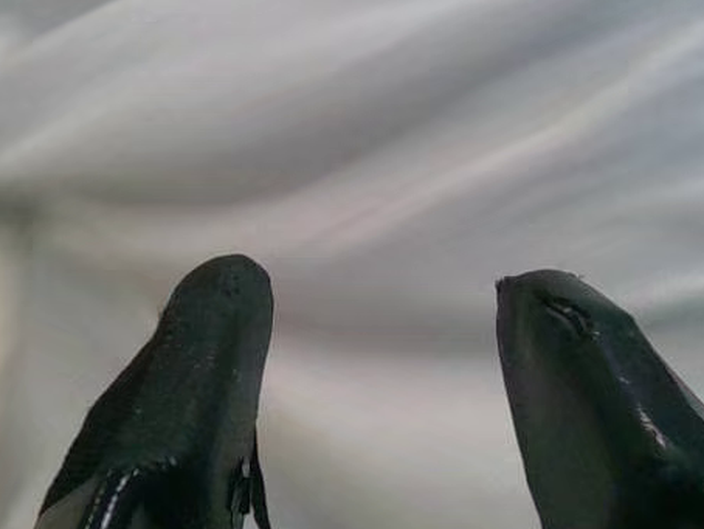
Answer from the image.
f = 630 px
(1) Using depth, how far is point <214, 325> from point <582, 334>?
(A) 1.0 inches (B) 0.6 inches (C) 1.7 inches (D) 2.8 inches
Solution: C
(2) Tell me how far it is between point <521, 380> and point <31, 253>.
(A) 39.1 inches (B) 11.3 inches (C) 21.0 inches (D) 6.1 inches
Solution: B
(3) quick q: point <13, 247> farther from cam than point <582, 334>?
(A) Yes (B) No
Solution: A
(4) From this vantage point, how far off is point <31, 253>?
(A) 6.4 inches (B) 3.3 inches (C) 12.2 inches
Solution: C
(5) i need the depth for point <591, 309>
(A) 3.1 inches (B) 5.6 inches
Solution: A
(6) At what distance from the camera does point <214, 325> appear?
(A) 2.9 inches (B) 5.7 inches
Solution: A
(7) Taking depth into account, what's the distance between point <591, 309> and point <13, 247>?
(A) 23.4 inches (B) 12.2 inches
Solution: B
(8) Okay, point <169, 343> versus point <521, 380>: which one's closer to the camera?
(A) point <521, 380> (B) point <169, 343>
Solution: B
